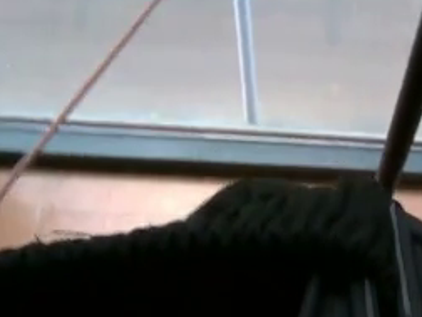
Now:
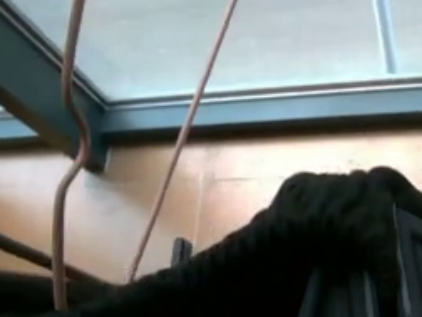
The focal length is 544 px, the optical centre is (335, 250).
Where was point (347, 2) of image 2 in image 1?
[211, 53]
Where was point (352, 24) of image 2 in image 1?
[214, 73]
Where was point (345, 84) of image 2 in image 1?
[203, 130]
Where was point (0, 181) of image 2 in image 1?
out of view
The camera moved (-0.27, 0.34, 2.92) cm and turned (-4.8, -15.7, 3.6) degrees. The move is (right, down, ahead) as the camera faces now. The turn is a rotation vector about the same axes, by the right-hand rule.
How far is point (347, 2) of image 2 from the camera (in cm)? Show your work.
In image 1: (211, 53)
Lens distortion: small
With the camera's turn undone = (211, 53) rotated by (4.8, 15.7, -3.6) degrees = (347, 9)
Parallax in y = 9 - 2 = 7 px, too small to triangulate
Depth by eye ≈ 122.4 cm
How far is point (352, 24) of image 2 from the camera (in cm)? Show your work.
In image 1: (214, 73)
Lens distortion: small
With the camera's turn undone = (214, 73) rotated by (4.8, 15.7, -3.6) degrees = (351, 30)
Parallax in y = 30 - 24 = 6 px, too small to triangulate
Depth by eye ≈ 129.2 cm
